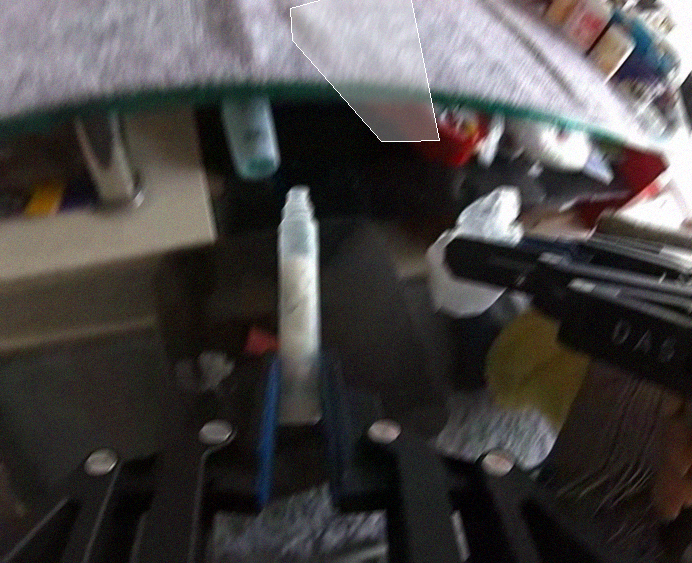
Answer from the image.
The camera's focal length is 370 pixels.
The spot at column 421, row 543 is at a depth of 4.7 centimeters.
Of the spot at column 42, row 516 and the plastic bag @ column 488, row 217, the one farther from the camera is the plastic bag @ column 488, row 217.
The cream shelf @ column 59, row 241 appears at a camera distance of 22.6 centimeters.
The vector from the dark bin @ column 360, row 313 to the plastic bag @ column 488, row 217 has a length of 15.0 centimeters.
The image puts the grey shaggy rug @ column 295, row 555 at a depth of 37.4 centimeters.
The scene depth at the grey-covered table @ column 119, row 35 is 12.5 centimeters.
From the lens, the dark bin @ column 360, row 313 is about 28.3 centimeters away.
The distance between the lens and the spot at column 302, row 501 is 40.9 centimeters.
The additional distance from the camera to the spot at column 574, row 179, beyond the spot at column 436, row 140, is 15.8 centimeters.
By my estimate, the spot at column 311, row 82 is 14.7 centimeters from the camera.
